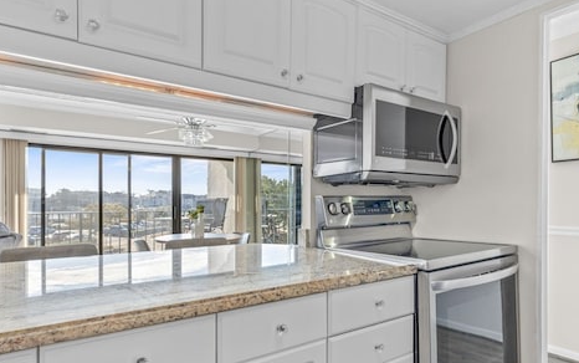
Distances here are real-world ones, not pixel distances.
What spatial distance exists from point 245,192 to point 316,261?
215 inches

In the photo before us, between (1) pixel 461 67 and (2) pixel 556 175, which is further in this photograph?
(2) pixel 556 175

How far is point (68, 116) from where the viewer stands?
4.81 m

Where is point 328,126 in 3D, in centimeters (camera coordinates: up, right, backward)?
(29, 20, -200)

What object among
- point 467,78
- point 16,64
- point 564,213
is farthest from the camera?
point 564,213

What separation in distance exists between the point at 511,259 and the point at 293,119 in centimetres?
135

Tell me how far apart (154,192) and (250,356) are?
555 cm

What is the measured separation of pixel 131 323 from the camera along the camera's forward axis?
0.83m

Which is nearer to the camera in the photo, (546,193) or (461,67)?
(546,193)

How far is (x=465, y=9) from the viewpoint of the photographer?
6.78ft

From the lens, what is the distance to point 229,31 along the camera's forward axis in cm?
145

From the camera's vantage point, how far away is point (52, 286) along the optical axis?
3.54 feet

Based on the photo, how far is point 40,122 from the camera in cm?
461

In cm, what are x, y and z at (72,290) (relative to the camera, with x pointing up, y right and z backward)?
(-32, -64, -104)

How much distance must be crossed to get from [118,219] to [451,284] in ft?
17.8

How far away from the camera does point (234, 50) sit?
146 centimetres

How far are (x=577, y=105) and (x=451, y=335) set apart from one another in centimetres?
209

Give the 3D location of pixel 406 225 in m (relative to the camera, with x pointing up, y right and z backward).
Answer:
(-0.30, 0.78, -2.48)

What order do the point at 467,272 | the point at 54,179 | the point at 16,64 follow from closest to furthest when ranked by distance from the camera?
the point at 16,64, the point at 467,272, the point at 54,179

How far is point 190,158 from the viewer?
21.4ft

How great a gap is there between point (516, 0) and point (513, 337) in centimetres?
174

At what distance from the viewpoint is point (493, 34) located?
2.17 meters

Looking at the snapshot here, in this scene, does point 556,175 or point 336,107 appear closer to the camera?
point 336,107
